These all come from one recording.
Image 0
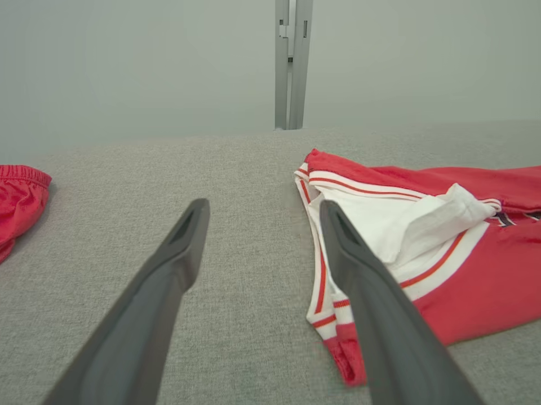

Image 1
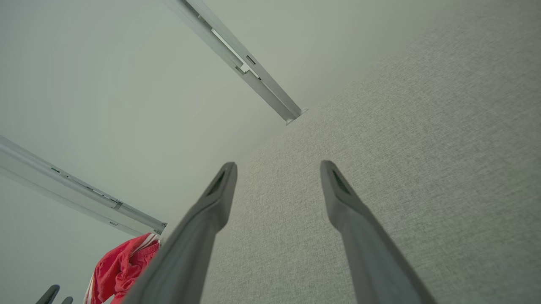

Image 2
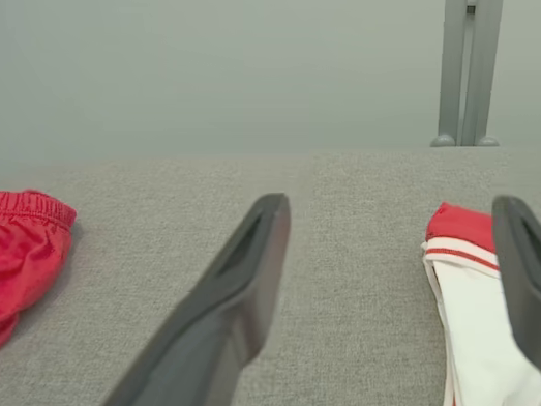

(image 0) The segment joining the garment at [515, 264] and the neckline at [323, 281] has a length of 15.0 cm.
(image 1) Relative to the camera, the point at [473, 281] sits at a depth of 12.4 cm.
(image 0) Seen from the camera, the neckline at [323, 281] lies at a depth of 20.9 cm.
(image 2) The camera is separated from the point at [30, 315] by 33.2 cm.
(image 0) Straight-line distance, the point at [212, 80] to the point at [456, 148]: 54.4 cm.
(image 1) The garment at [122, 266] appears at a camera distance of 47.3 cm.
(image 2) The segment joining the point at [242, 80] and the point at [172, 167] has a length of 33.5 cm.
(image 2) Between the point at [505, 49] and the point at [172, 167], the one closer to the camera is the point at [172, 167].
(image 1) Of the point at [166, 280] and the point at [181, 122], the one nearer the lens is the point at [166, 280].
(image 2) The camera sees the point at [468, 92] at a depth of 74.1 cm.
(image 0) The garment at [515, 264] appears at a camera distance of 21.6 cm.
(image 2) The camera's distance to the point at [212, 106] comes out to 81.4 cm.
